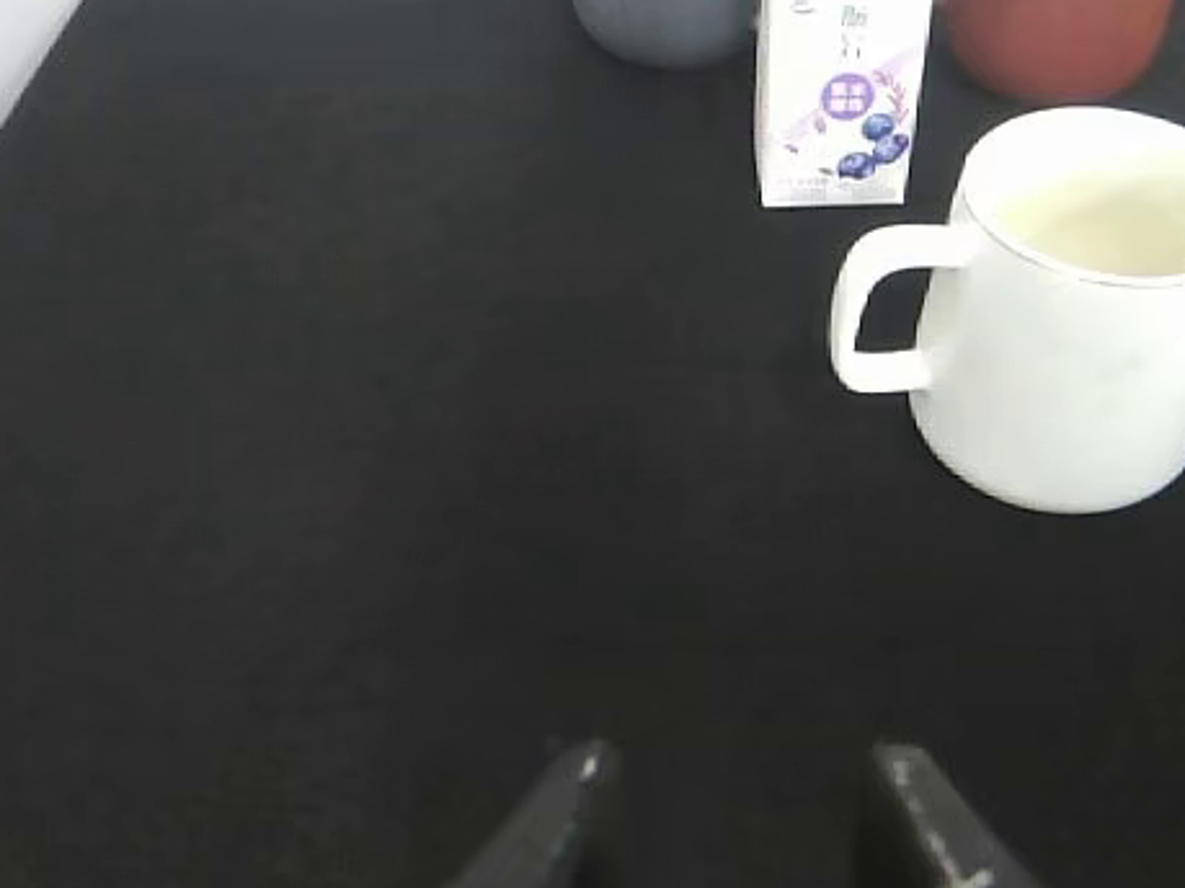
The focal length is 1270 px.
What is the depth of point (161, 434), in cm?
39.0
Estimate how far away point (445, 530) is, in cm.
36.6
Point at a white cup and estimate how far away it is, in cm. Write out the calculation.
Location: (1059, 388)
Edges: (978, 485), (1104, 108)
Span in pixels = √((1104 - 978)² + (485 - 108)²) = 397 px
Real span ≈ 11.0 cm
Depth = focal length · real span / span in pixels = 1270 · 11.0 / 397 = 35.2 cm
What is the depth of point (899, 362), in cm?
38.0
